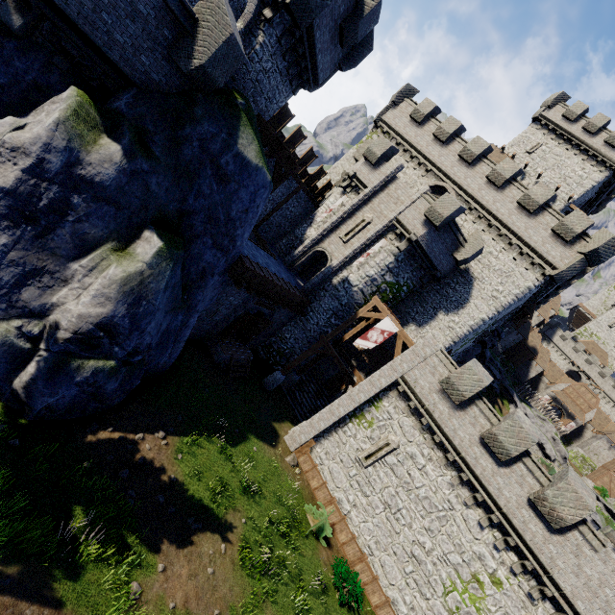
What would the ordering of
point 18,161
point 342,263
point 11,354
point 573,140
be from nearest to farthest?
point 18,161 → point 11,354 → point 342,263 → point 573,140

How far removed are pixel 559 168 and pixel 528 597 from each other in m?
37.7

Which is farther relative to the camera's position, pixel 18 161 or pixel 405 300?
pixel 405 300

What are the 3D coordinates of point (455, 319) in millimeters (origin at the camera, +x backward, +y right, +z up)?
(-22656, 10868, -885)

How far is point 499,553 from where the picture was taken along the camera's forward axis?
14.4m

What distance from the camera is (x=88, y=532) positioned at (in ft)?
27.4

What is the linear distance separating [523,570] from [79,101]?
24.0m

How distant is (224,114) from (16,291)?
859cm

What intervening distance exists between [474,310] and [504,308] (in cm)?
198

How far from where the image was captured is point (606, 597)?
40.5 ft

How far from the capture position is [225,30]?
28.4 feet

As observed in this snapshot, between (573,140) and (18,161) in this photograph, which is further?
(573,140)

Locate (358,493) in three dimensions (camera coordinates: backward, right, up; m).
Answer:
(-17.25, 2.88, -10.43)

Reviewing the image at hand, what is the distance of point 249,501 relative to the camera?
533 inches

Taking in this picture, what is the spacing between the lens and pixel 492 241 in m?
22.7

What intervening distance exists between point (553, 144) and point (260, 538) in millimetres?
44756

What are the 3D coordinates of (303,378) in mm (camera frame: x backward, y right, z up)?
(-24969, -351, -5735)

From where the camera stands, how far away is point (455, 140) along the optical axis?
82.1 ft

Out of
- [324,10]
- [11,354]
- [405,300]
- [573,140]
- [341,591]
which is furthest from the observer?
[573,140]

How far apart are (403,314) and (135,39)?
70.5ft

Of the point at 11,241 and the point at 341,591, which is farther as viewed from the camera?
the point at 341,591

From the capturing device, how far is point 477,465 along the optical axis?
15.0 meters

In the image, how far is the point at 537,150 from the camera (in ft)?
111
